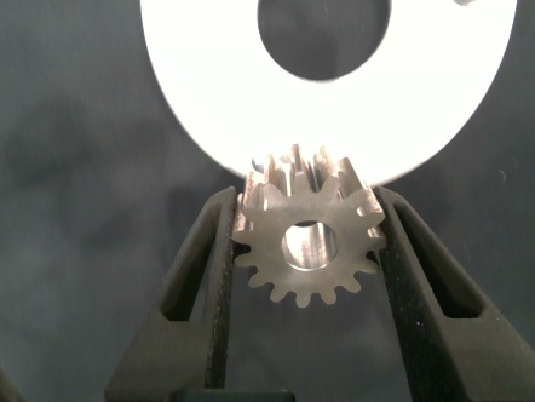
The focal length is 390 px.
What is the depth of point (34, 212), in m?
0.189
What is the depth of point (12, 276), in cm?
20.2
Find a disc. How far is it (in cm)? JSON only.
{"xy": [384, 114], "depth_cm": 15.5}
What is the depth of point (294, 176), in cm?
10.1
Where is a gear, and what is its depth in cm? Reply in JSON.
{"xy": [308, 218], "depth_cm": 10.1}
